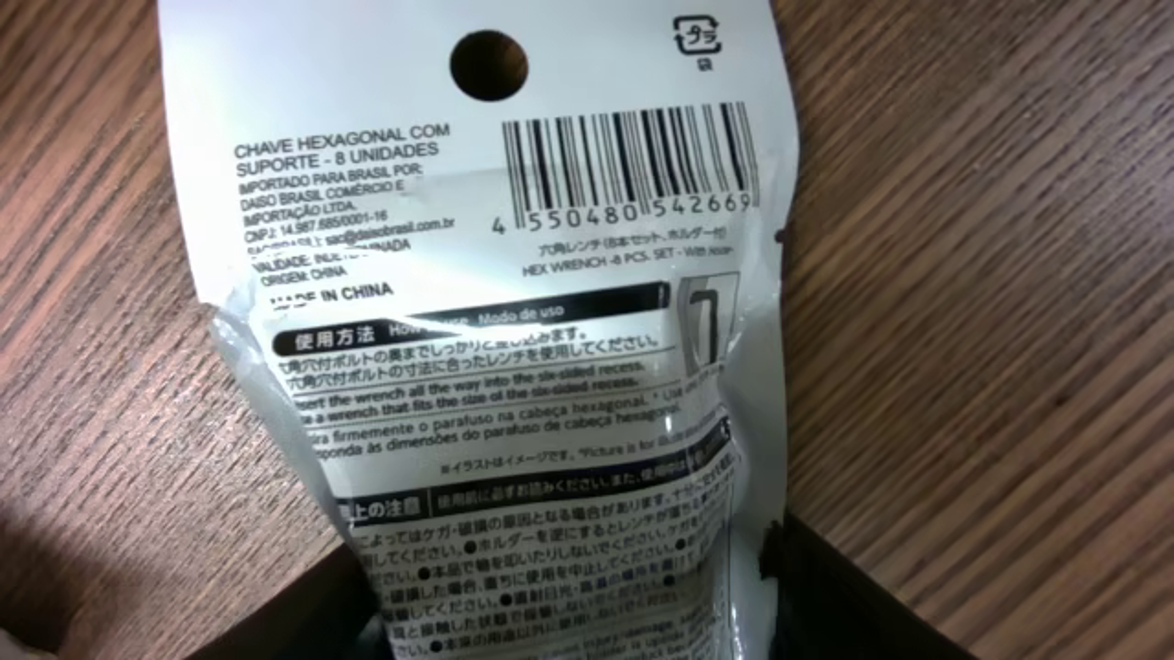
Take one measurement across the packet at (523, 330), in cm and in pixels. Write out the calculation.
True size ≈ 7.3 cm
Edges: (213, 330), (778, 330)
Apparent size = 778 - 213 = 565 px
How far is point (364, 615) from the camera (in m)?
0.070
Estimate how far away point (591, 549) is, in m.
0.074
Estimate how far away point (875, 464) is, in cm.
9.7
